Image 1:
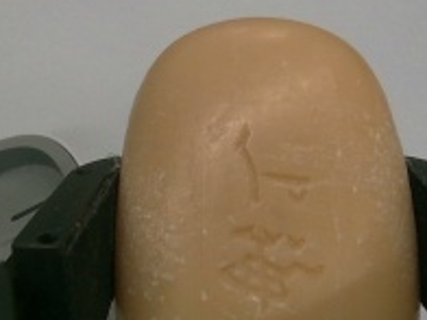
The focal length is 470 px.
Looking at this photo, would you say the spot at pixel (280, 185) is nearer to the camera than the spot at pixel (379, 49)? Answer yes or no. Yes
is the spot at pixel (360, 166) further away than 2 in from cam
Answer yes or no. Yes
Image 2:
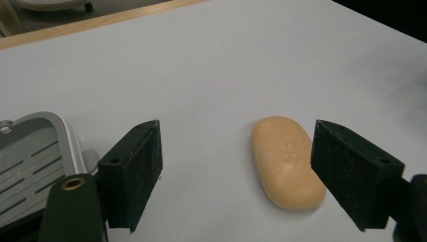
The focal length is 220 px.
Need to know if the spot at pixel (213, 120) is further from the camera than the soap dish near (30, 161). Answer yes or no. Yes
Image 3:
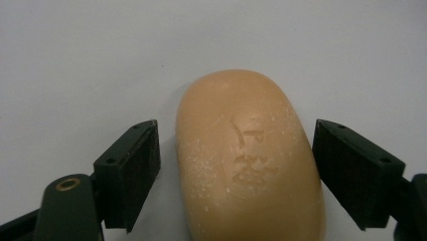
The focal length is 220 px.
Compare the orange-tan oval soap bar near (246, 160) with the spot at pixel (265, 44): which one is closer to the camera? The orange-tan oval soap bar near (246, 160)
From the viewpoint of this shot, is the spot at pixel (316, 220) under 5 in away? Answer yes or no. Yes
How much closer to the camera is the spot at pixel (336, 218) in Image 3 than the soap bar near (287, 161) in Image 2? 3.2 in
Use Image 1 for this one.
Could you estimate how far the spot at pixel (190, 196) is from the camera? 3.0 in
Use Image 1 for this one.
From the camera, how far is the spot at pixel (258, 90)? 3.2 in
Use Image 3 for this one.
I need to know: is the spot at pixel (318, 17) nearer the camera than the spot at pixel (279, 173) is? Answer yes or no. No
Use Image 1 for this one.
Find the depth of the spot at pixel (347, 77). 3.4 in
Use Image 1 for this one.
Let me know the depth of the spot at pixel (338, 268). 2.8 in
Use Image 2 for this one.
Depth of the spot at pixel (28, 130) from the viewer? 6.8 in
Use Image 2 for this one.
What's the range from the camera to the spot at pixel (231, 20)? 14.9 in
